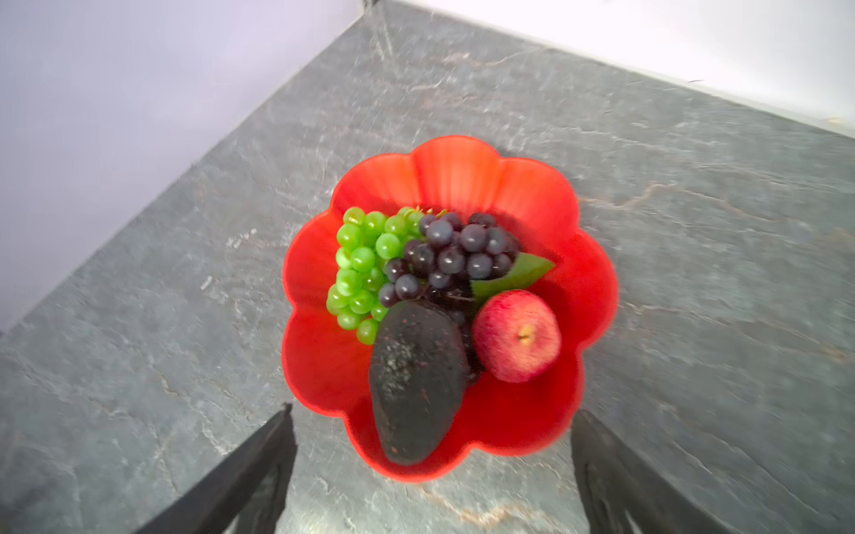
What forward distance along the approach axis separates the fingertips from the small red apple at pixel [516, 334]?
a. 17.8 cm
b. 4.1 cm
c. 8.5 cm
c.

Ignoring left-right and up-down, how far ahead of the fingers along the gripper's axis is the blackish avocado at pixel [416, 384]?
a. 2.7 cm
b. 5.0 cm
b.

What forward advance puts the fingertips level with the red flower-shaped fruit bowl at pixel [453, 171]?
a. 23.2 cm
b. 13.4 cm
a.

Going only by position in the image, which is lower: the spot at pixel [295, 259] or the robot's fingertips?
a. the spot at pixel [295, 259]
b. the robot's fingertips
b.

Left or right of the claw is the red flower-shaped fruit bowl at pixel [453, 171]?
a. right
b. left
a.

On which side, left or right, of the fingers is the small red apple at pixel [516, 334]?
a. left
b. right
b.

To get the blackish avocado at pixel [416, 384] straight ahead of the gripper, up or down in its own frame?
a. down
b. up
a.

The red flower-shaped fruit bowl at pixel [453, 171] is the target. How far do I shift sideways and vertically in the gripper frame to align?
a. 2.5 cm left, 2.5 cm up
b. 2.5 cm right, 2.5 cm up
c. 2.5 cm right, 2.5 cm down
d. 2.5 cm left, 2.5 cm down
b.

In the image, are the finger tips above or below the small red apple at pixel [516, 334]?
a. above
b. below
b.

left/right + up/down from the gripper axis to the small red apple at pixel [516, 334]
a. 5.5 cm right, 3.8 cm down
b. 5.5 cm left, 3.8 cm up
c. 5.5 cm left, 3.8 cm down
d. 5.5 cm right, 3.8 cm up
a.

